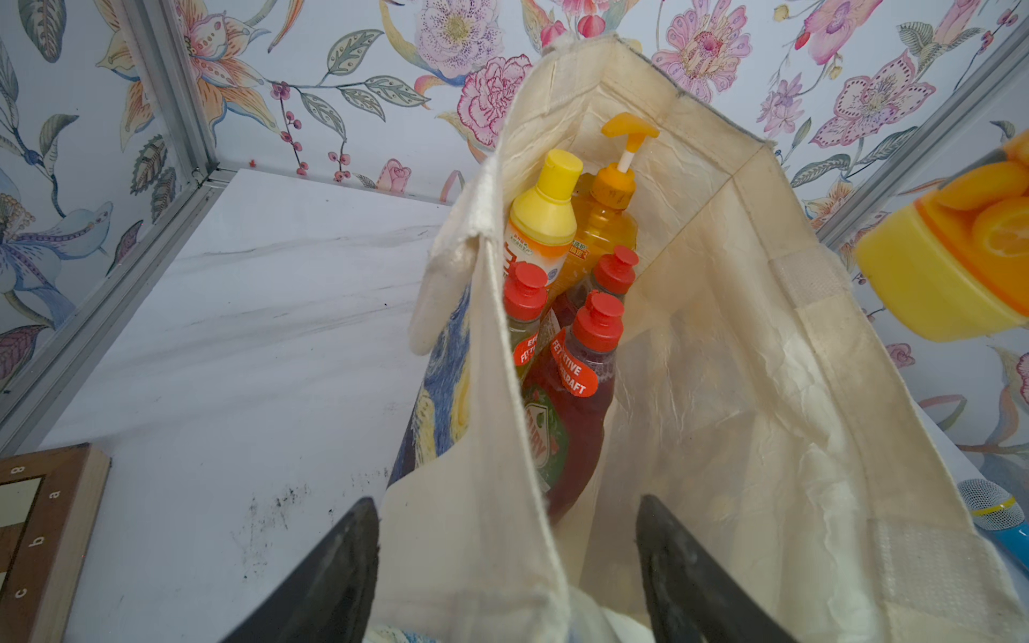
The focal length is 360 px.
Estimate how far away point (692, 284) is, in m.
0.307
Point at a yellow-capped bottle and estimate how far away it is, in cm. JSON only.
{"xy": [541, 222], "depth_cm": 26.7}
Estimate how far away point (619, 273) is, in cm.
26.1
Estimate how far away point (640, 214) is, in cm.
33.8
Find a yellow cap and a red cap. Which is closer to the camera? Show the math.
Yellow cap: at (563, 166), depth ≈ 24.7 cm
Red cap: at (598, 329), depth ≈ 21.3 cm
Comparison: 21.3 < 24.7
Closer: red cap
